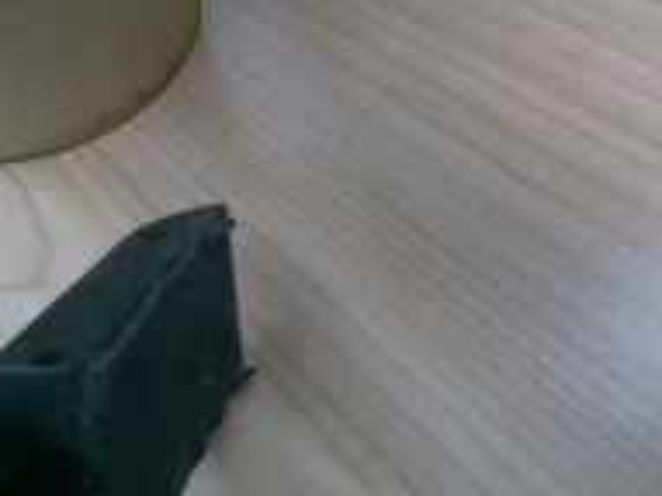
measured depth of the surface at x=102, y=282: 0.08 meters
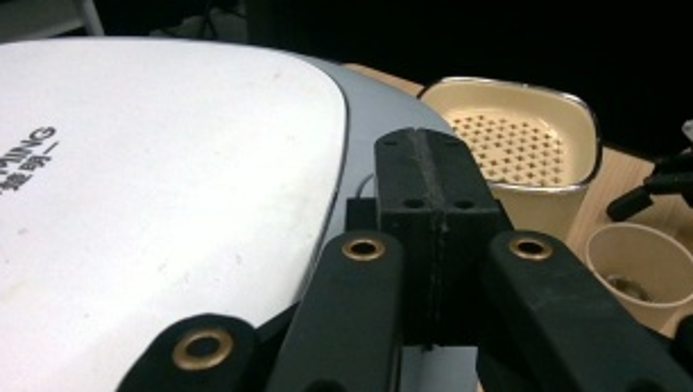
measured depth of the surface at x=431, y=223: 0.08 meters
